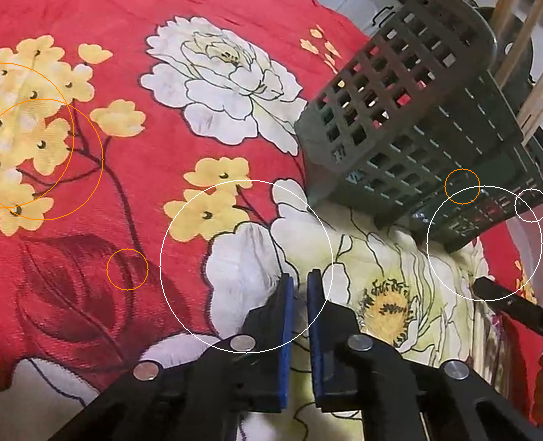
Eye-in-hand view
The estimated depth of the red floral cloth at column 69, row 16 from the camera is 0.110 meters.
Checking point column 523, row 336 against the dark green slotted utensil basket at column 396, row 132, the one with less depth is the dark green slotted utensil basket at column 396, row 132.
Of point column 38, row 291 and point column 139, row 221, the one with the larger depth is point column 139, row 221.
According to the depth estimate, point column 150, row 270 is 0.093 meters from the camera.
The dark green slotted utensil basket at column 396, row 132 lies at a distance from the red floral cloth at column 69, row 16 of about 0.176 meters.
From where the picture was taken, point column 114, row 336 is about 0.075 meters away.
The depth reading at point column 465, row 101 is 0.102 meters.
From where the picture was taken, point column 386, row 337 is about 0.136 meters away.
